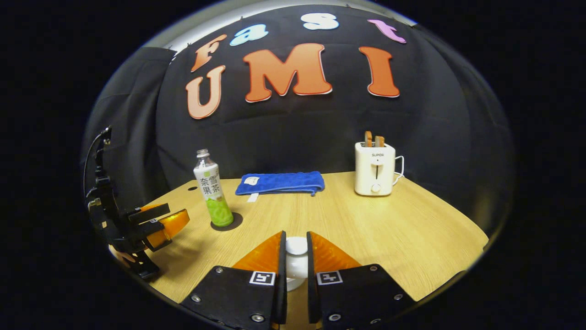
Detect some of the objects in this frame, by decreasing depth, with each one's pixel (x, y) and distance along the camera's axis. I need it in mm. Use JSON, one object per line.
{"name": "orange letter", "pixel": [197, 111], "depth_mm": 594}
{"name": "blue towel", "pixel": [312, 182], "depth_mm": 532}
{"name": "orange letter", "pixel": [304, 60], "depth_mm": 483}
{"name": "bread slice", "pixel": [368, 139], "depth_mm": 463}
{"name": "white toaster", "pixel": [374, 173], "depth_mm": 386}
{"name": "green tea bottle", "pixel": [206, 171], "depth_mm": 267}

